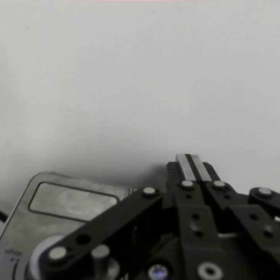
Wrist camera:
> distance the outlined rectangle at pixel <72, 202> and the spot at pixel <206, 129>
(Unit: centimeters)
11.1 centimeters
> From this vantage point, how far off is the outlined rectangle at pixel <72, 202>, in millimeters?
190 millimeters
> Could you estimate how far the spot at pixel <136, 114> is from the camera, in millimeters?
194 millimeters
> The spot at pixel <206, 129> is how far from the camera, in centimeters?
19.9 centimeters
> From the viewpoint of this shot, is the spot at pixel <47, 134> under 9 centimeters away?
no
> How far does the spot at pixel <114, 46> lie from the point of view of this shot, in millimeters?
165 millimeters
